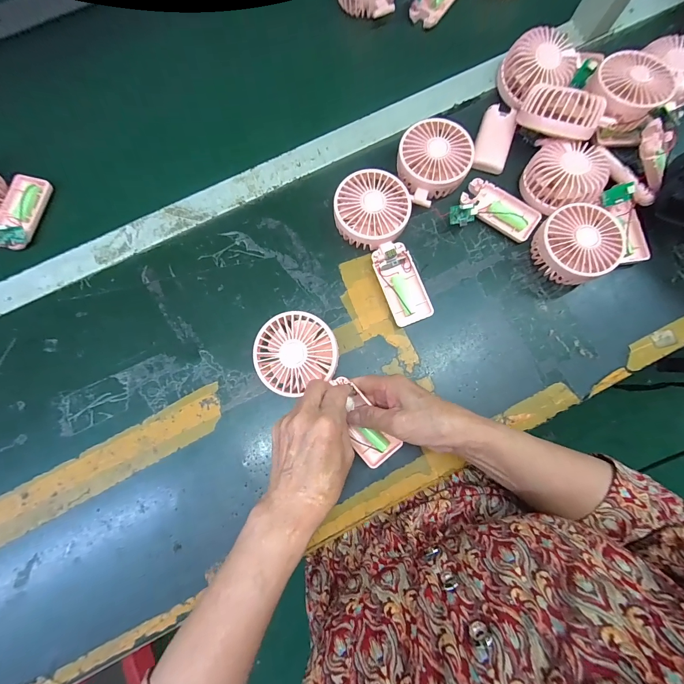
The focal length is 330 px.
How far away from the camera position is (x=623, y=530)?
272 mm

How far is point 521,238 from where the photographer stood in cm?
39.7

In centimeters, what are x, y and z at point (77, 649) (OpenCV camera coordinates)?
(-26.8, 31.1, 33.1)

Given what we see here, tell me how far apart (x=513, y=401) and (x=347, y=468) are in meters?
0.213

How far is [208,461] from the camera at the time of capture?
0.362m

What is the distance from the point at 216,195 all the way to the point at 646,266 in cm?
53.9

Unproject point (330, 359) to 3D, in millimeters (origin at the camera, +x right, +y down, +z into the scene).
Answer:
(-12, 17, 331)

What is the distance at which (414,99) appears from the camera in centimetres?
44.0

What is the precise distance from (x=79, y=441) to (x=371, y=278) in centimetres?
38.1

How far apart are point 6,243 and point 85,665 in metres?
0.473

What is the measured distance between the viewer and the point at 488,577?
0.734 feet

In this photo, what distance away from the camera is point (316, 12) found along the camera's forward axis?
1.603 feet

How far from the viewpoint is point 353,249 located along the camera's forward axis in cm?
40.6

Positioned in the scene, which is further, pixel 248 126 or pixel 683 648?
pixel 248 126

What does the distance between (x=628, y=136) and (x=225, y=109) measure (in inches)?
22.88

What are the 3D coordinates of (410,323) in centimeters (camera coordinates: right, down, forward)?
(7.9, -2.2, 37.6)

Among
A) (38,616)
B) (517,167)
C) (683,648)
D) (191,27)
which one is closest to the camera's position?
(683,648)

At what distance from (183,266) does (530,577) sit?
0.447 metres

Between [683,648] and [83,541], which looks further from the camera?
[83,541]

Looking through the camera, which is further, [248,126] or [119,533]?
[248,126]

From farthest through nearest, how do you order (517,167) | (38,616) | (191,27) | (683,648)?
1. (191,27)
2. (517,167)
3. (38,616)
4. (683,648)

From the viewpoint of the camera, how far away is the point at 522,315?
0.387 metres

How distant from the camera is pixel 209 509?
352 millimetres
